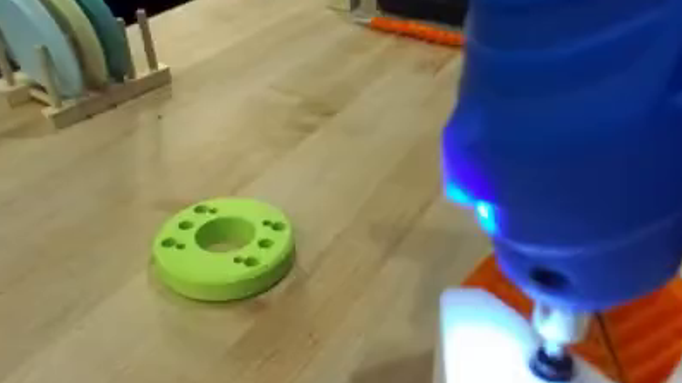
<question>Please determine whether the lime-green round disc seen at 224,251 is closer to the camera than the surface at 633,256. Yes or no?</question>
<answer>No.</answer>
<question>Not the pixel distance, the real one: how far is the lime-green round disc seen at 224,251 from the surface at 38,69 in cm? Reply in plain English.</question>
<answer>27.3 cm or so.</answer>
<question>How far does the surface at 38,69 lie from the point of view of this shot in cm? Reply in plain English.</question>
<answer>About 57.6 cm.</answer>
